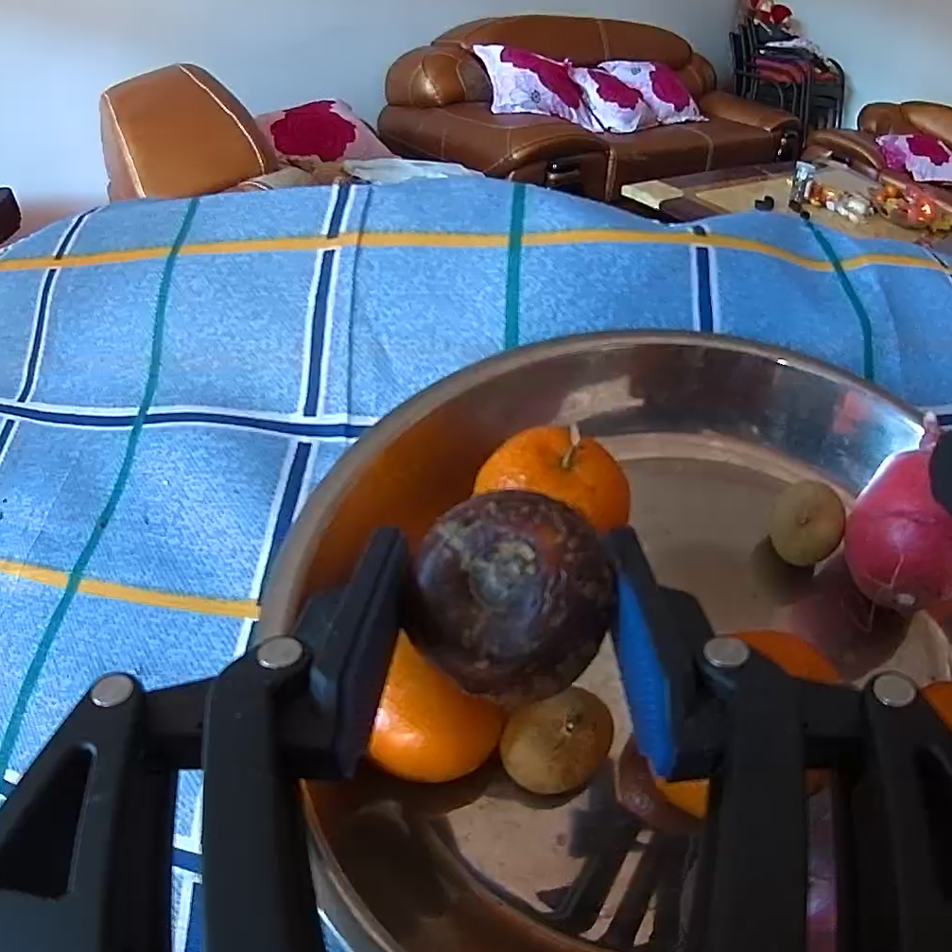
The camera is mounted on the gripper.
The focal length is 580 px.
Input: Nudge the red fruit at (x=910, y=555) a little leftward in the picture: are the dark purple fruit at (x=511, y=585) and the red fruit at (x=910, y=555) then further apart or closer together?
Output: Closer together
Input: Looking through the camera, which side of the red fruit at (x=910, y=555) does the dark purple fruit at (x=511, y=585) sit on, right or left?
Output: Left
